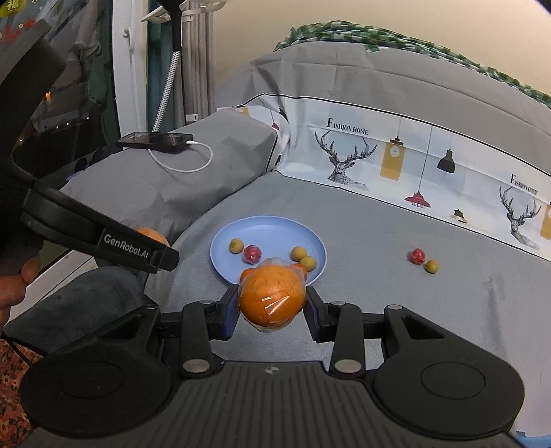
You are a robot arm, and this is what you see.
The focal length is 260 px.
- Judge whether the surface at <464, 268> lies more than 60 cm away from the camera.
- No.
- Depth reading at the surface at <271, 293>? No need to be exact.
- 12 cm.
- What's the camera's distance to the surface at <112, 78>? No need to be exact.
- 84 cm.
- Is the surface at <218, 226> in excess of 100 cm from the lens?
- No.
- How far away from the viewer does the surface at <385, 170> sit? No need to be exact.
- 70 cm.
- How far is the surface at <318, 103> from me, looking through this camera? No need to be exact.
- 71 cm.
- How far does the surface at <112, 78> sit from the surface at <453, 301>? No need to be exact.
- 141 cm.
